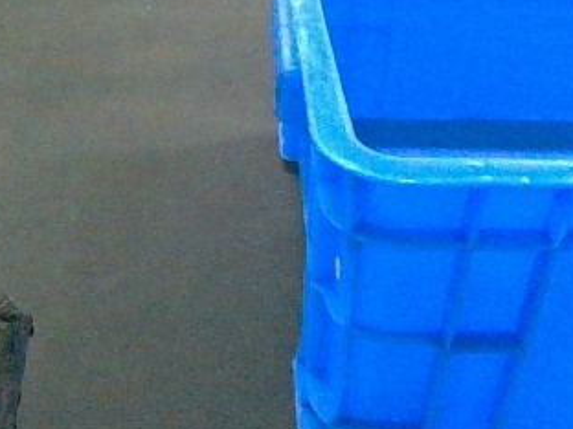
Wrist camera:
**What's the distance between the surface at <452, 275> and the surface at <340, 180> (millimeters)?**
About 53 millimeters.

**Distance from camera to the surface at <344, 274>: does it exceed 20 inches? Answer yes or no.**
No.

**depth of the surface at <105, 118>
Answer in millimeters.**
About 601 millimeters.

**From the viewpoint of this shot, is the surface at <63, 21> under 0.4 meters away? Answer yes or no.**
No.

